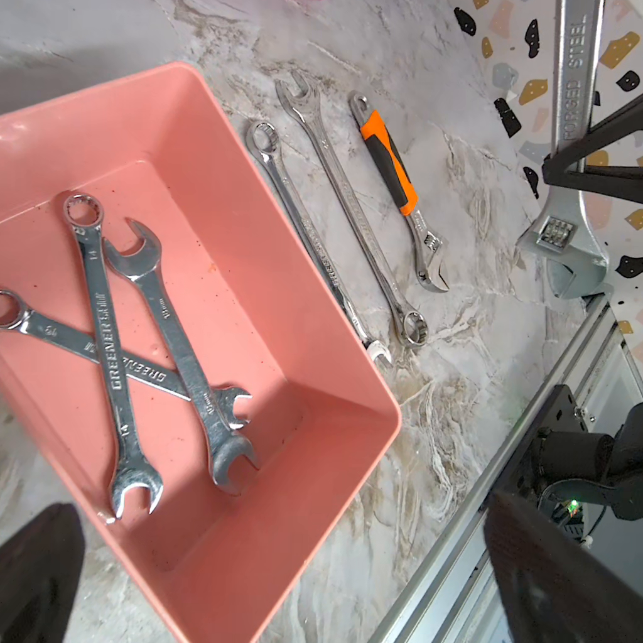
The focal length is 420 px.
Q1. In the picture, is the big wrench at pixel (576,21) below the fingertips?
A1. No

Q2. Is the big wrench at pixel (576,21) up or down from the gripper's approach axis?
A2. Up

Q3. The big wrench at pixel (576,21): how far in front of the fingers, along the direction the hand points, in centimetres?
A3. Approx. 21.8 cm

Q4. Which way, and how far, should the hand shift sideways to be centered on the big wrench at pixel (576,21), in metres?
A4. 0.168 m to the right

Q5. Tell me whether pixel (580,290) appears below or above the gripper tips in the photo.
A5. Above

